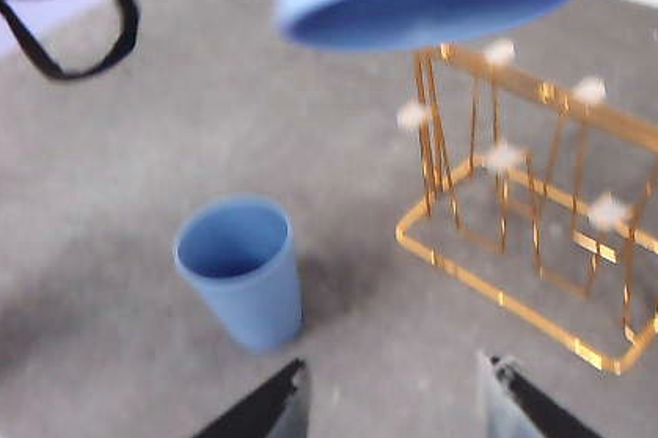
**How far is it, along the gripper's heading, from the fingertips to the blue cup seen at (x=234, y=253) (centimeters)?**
Approx. 39.8 centimeters.

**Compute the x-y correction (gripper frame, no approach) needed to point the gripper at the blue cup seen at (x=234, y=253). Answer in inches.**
5.3 inches to the left; 5.5 inches down.

